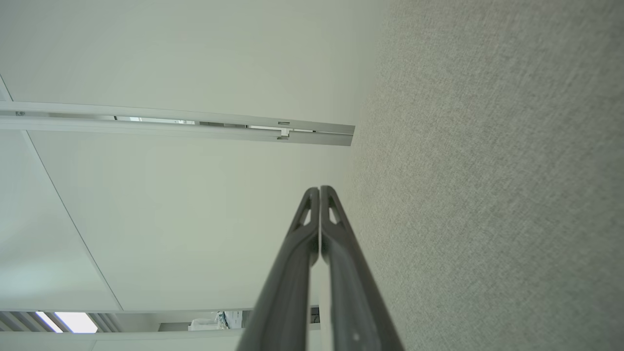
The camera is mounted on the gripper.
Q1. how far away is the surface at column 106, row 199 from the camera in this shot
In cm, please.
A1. 84.3cm

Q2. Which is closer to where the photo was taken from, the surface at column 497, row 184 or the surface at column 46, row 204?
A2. the surface at column 497, row 184

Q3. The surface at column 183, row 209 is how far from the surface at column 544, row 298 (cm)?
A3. 98.6cm

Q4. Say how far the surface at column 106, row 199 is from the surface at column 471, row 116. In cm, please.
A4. 109.5cm

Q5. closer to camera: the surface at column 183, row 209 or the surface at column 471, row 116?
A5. the surface at column 471, row 116

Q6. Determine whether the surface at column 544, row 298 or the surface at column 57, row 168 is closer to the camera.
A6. the surface at column 544, row 298

